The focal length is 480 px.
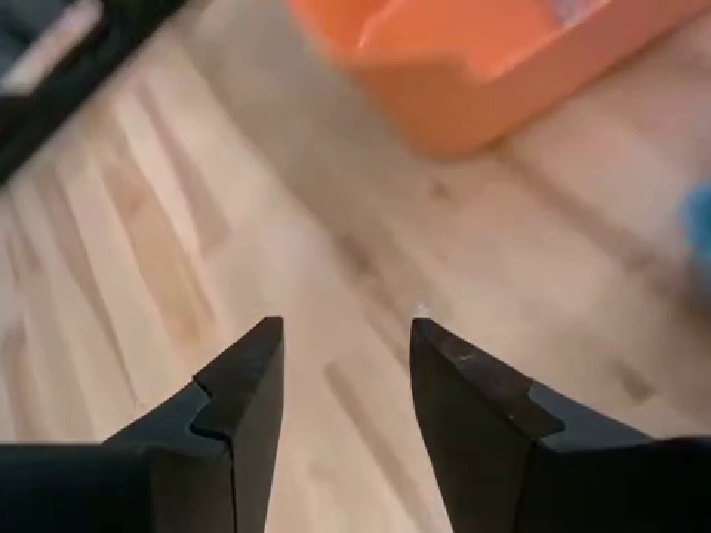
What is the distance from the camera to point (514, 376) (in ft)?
0.261

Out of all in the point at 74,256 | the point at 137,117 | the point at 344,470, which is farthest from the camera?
the point at 137,117

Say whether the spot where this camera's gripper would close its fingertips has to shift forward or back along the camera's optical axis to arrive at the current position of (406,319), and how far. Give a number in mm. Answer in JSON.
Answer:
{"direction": "forward", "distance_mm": 176}

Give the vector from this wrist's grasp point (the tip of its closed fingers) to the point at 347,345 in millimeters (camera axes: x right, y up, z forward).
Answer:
(-6, -30, 184)

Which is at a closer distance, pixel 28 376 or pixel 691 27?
pixel 691 27

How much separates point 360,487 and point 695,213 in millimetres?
200

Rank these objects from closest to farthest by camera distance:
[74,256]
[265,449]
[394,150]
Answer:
[265,449], [394,150], [74,256]

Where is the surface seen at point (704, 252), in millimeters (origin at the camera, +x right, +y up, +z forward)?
(118, 5, 173)

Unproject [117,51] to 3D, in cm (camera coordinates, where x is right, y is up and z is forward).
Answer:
(-25.2, 22.9, 48.4)

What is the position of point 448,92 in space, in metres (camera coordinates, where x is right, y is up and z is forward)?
(0.043, 0.082, 0.231)

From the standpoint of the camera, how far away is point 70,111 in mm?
499

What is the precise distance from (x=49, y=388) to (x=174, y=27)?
1.223ft

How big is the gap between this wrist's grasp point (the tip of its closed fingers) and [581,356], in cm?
17.8

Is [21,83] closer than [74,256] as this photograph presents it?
No

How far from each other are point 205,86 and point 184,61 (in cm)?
5.3

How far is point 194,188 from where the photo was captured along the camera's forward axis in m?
0.389

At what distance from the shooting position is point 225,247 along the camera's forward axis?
35.5cm

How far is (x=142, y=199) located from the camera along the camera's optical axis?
16.16 inches

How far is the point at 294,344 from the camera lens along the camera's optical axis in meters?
0.307

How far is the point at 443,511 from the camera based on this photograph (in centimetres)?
24.6

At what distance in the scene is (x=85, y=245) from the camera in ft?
1.378

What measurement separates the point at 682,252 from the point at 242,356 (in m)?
0.242

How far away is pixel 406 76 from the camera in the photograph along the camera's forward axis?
0.214 metres

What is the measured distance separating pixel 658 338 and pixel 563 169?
0.333 feet

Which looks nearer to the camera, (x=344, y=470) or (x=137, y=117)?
(x=344, y=470)

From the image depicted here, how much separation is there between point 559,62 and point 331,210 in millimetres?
158

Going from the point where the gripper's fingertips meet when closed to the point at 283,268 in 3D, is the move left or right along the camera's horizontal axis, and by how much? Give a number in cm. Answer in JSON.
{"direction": "left", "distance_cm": 5.1}
